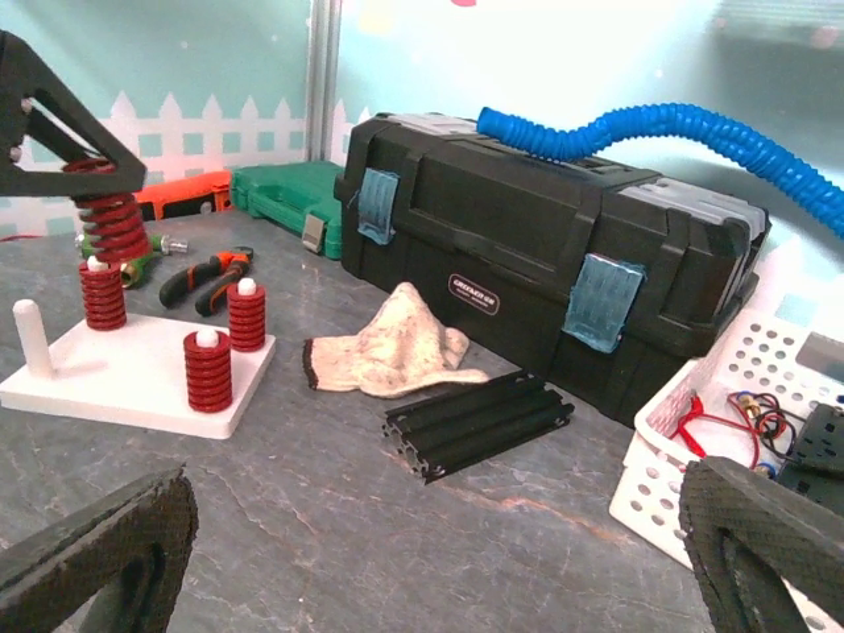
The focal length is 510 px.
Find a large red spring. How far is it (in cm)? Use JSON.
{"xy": [247, 297], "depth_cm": 39.8}
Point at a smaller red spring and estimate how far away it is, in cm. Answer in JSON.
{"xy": [206, 363], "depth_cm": 33.4}
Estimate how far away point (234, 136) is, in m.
0.749
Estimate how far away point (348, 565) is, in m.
0.286
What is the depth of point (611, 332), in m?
0.399
